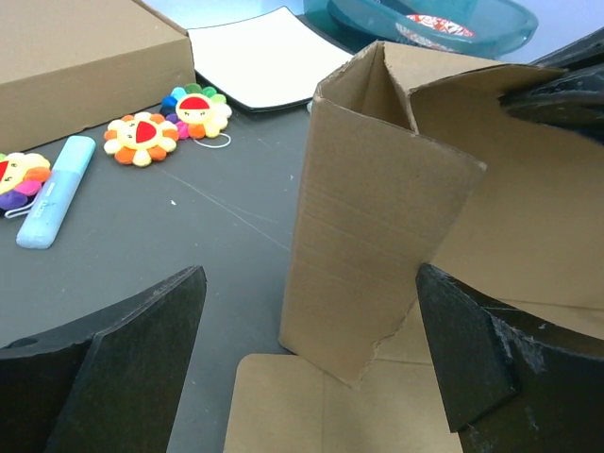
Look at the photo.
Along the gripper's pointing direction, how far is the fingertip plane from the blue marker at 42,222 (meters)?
0.096 m.

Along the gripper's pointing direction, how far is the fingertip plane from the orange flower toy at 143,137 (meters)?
0.202 m.

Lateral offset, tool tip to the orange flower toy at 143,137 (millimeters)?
Left by 156 mm.

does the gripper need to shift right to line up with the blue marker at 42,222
No.

